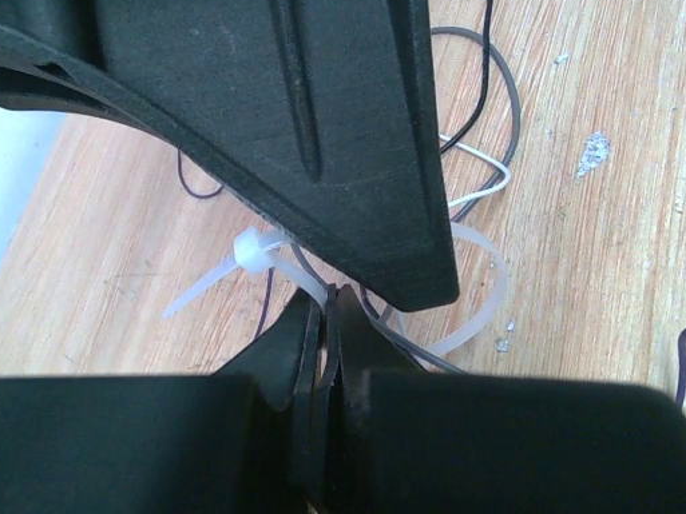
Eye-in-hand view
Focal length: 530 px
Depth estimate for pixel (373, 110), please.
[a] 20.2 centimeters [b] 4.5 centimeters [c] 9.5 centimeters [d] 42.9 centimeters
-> c
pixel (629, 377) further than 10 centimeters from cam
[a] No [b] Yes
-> b
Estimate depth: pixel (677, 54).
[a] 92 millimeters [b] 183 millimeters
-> b
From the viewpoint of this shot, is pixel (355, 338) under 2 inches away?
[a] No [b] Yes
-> a
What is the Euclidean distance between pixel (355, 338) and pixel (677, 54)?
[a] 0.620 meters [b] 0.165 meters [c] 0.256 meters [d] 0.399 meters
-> b
